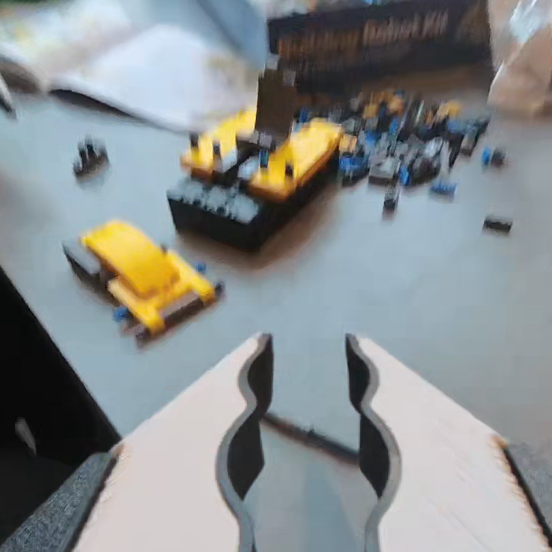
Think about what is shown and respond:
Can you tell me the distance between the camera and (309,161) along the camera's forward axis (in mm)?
334

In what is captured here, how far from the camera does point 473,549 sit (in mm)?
68

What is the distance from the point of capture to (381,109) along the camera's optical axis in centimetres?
44.0

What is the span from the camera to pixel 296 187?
0.34 meters

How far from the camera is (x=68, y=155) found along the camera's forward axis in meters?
0.42

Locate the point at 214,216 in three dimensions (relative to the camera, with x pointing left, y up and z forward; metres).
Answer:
(0.031, 0.028, 0.319)

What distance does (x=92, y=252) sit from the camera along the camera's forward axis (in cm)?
30.8

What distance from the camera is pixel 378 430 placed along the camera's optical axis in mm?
96

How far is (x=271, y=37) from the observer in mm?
442

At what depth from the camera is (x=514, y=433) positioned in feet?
0.72
